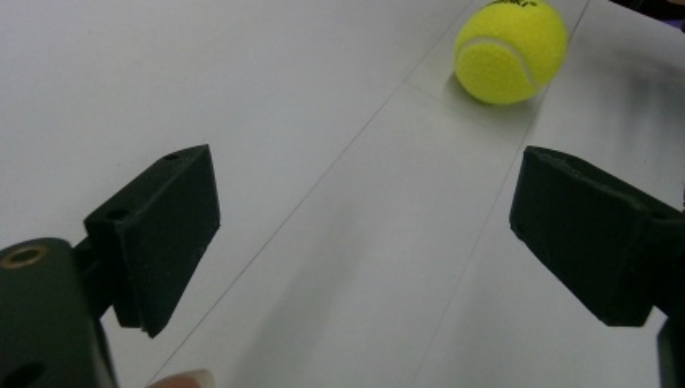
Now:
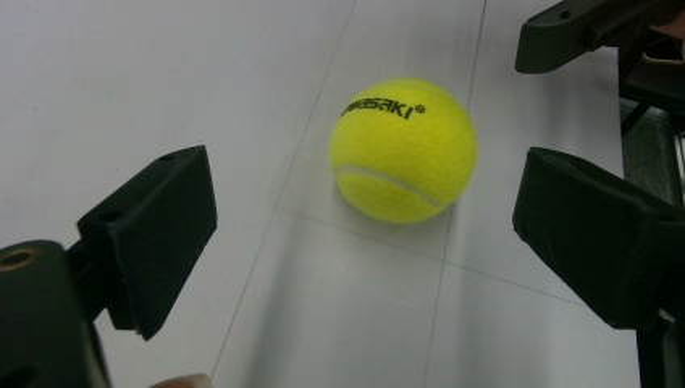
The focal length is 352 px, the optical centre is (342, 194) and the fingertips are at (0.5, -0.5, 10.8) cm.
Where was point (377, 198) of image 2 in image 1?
[489, 59]
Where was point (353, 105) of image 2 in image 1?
[490, 3]
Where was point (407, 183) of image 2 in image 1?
[515, 46]
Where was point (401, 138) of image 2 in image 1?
[517, 16]
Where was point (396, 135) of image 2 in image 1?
[515, 14]
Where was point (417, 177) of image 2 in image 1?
[523, 43]
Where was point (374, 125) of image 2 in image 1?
[500, 9]
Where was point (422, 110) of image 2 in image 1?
[534, 4]
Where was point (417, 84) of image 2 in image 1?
out of view
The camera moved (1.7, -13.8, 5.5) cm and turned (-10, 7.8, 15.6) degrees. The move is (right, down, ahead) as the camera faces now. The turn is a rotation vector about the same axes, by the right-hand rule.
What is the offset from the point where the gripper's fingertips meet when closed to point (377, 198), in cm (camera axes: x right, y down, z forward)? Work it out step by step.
In image 1: (489, 59)
Lens distortion: small
Without the rotation = (489, 59) rotated by (10, -7.8, -15.6) degrees = (395, -41)
Parallax in y = -41 - 198 = -239 px
Pixels from centre = -41 - 194 = -235 px
Depth = (focal length * move down - pixels from centre * move ahead) / parallax = (352 * (-13.8) - (-235) * 5.5) / (-239) = (-4857.6 - (-1292.5)) / (-239) = -3565.1 / (-239) = 14.9 cm
Right of the camera = (x - centre x) * depth / focal length = (377 - 342) * 14.9 / 352 = 1.5 cm
Down from the camera = (y - centre y) * depth / focal length = (198 - 194) * 14.9 / 352 = 0.2 cm
Offset = (right, down, depth) - fingertips = (1.5, 0.2, 14.9) - (0.5, -0.5, 10.8) = (1.0, 0.7, 4.1) cm
Would closing now pinch that exact spot? no
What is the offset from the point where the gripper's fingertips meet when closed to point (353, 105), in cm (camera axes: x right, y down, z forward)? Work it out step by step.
In image 1: (490, 3)
Lens distortion: small
Without the rotation = (490, 3) rotated by (10, -7.8, -15.6) degrees = (383, -106)
Parallax in y = -106 - 105 = -211 px
Pixels from centre = -106 - 194 = -300 px
Depth = (focal length * move down - pixels from centre * move ahead) / parallax = (352 * (-13.8) - (-300) * 5.5) / (-211) = (-4857.6 - (-1650)) / (-211) = -3207.6 / (-211) = 15.2 cm
Right of the camera = (x - centre x) * depth / focal length = (353 - 342) * 15.2 / 352 = 0.5 cm
Down from the camera = (y - centre y) * depth / focal length = (105 - 194) * 15.2 / 352 = -3.8 cm
Offset = (right, down, depth) - fingertips = (0.5, -3.8, 15.2) - (0.5, -0.5, 10.8) = (0.0, -3.3, 4.4) cm
Would closing now pinch that exact spot? no
